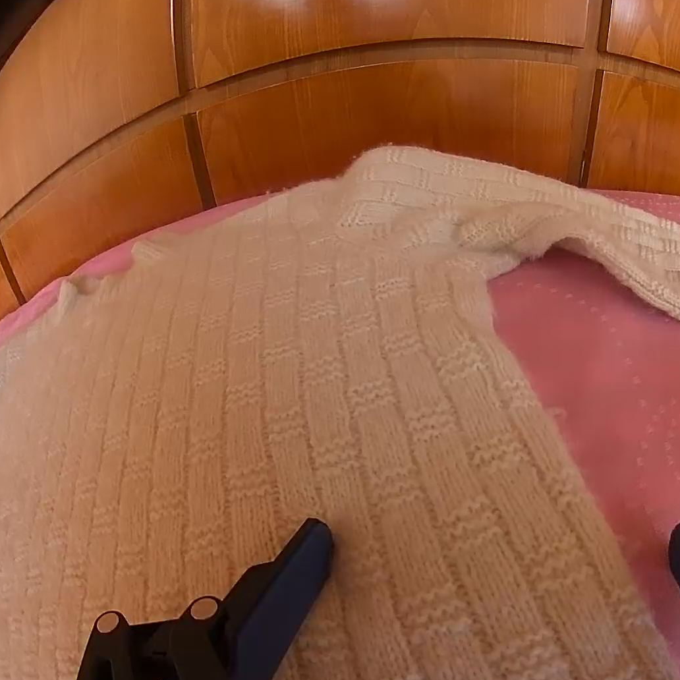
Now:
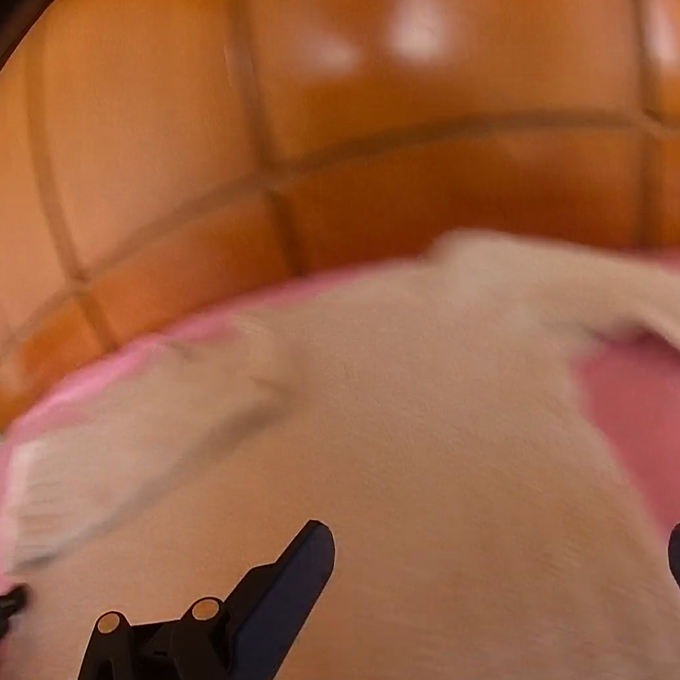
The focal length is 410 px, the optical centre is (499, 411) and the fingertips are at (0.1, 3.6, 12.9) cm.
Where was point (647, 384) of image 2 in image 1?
[576, 310]
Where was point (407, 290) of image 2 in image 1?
[315, 209]
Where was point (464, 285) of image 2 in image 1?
[378, 201]
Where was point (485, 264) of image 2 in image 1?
[402, 177]
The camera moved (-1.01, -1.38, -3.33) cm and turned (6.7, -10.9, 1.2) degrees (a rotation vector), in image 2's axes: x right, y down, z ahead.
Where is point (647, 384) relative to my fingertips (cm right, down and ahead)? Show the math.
Same point in image 1: (576, 310)
Lens distortion: small
Without the rotation = (576, 310) rotated by (-6.7, 10.9, -1.2) degrees = (656, 353)
Parallax in y = 353 - 384 = -31 px
Pixels from centre = 353 - 411 = -58 px
Depth = (focal length * move down - pixels from centre * move ahead) / parallax = (410 * (-1.38) - (-58) * (-3.33)) / (-31) = (-565.8 - 193.14) / (-31) = -758.94 / (-31) = 24.5 cm
Right of the camera: about 9.3 cm
Down from the camera: about -1.7 cm
Offset = (right, down, depth) - fingertips = (9.3, -1.7, 24.5) - (0.1, 3.6, 12.9) = (9.2, -5.3, 11.6) cm
Would closing now pinch that exact spot? no
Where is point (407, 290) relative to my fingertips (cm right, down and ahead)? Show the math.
Same point in image 1: (315, 209)
Lens distortion: too large to triangulate
Estimated depth: about 32.8 cm
Right of the camera: about -7.7 cm
Down from the camera: about -10.1 cm
Offset = (right, down, depth) - fingertips = (-7.7, -10.1, 32.8) - (0.1, 3.6, 12.9) = (-7.8, -13.7, 19.9) cm
Would closing now pinch that exact spot? no
